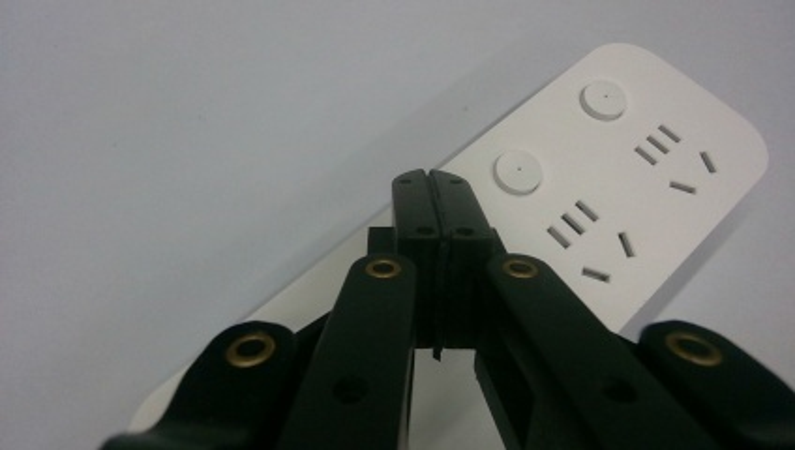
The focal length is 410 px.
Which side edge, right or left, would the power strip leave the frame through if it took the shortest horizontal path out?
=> right
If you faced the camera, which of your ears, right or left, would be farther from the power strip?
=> right
